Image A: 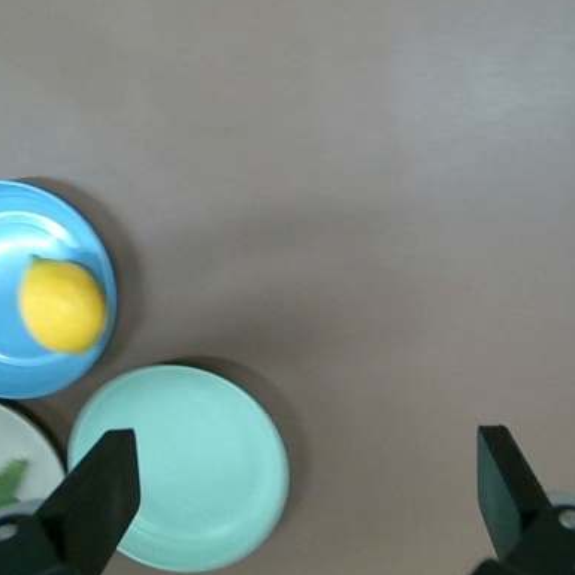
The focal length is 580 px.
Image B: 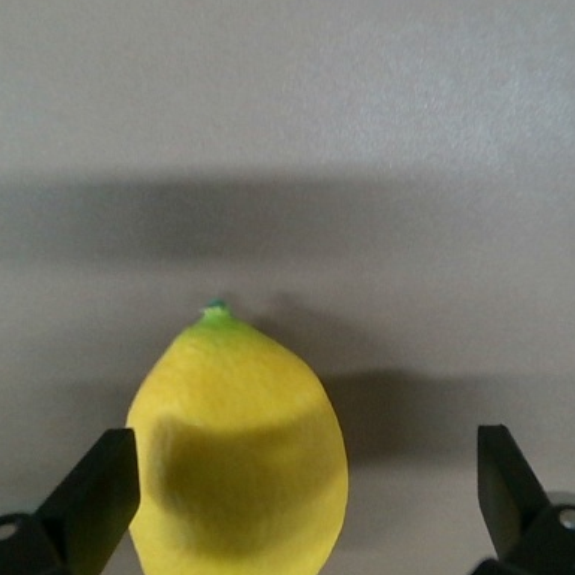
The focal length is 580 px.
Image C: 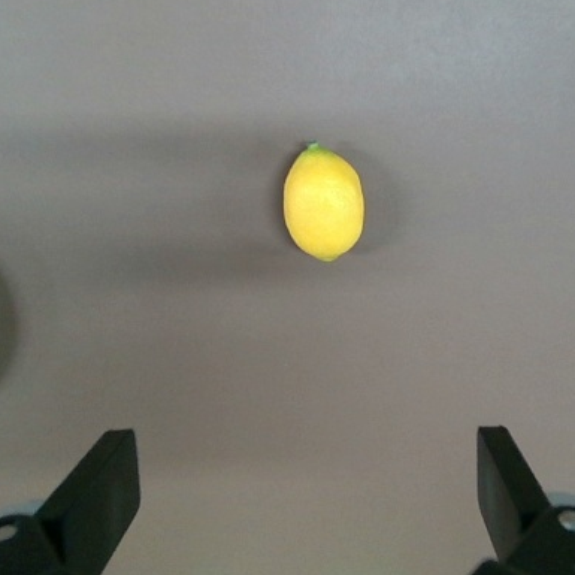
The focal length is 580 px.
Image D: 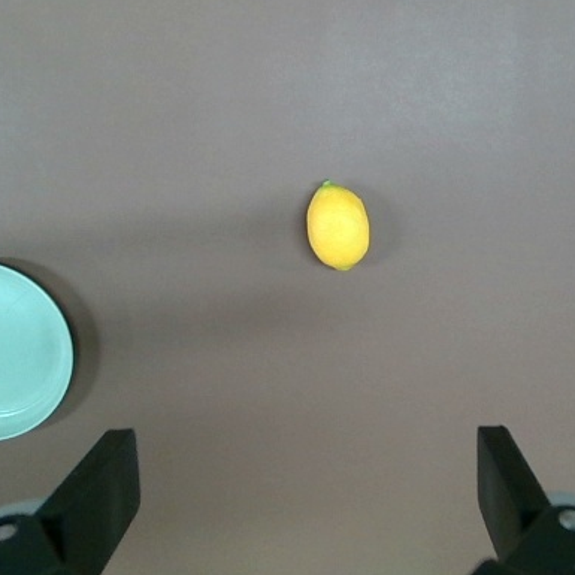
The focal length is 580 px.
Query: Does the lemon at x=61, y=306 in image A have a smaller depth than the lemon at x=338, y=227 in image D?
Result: Yes.
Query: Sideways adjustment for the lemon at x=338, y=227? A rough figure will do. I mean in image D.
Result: Right: 6 millimeters.
